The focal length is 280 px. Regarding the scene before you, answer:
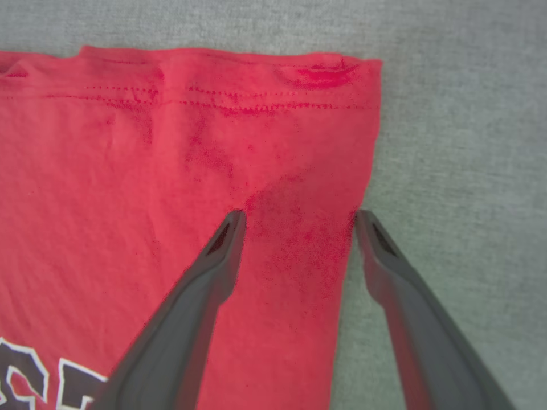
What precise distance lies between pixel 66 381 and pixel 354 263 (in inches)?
6.33

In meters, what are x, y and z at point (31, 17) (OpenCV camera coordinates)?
(-0.123, -0.095, 0.142)

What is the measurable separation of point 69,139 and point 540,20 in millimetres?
211

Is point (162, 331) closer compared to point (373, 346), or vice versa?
point (162, 331)

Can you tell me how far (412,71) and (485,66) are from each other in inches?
1.10

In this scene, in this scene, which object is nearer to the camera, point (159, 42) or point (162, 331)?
point (162, 331)

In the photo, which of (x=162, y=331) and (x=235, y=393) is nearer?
(x=162, y=331)

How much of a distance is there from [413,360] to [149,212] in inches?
4.70

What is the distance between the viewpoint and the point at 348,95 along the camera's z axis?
10.6 centimetres

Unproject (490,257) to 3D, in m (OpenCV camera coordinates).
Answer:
(0.087, 0.021, 0.103)

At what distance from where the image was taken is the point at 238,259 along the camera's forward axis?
0.095 meters

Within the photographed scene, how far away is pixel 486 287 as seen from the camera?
0.343ft

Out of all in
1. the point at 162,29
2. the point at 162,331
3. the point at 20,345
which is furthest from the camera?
the point at 20,345

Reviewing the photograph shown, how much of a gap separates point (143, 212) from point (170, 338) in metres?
0.085

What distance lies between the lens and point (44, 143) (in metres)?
0.142

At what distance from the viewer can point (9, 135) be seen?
14.7cm

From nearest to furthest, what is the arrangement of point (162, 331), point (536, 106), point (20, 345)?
point (162, 331)
point (536, 106)
point (20, 345)

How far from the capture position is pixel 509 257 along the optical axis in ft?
0.334

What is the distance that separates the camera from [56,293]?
0.145 m

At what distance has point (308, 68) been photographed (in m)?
0.109

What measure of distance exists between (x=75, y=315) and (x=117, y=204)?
61 millimetres

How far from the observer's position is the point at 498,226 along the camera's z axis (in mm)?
102

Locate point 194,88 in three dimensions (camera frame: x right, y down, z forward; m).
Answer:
(-0.033, -0.049, 0.119)
